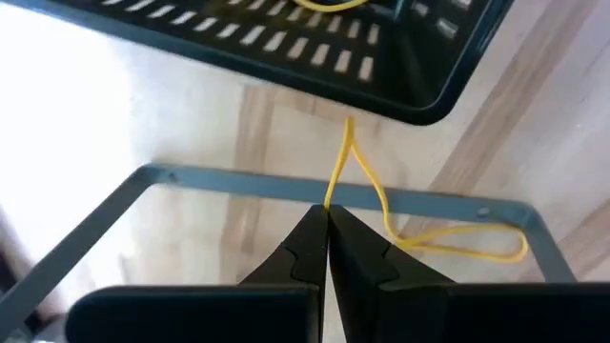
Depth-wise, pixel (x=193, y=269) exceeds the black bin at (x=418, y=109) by 18 cm.
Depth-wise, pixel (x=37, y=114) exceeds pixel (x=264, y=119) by 4 cm.
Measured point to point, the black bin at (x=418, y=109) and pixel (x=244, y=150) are 11 cm apart.
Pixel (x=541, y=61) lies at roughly 11 cm from the camera.
